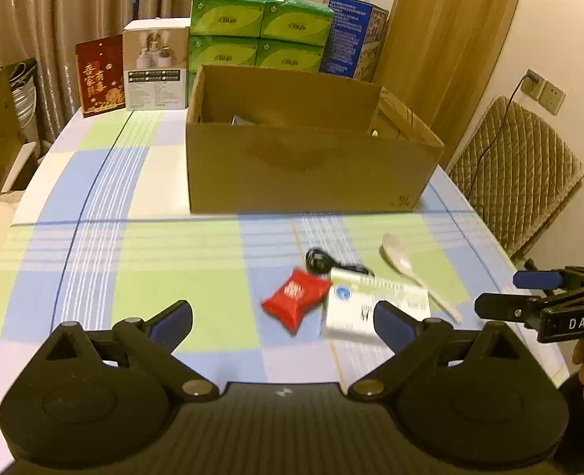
The image puts the surface at (445,67) at a depth of 75.4 cm.
Seen from the camera, the open brown cardboard box at pixel (305,176) lies at a depth of 35.7 cm.
The image puts the surface at (406,115) at a depth of 43.7 cm.
Depth-wise, of the surface at (119,274) and the surface at (403,152), the nearer is the surface at (119,274).
From the viewpoint, the surface at (406,101) is farther than the red crinkled foil sachet at pixel (295,297) by approximately 53.2 cm.
From the camera's viewpoint, the farther of the surface at (373,94) and the surface at (271,322) is the surface at (373,94).
The estimated distance from the red crinkled foil sachet at pixel (295,297) to the open brown cardboard box at pixel (305,176) is 15.1 cm.
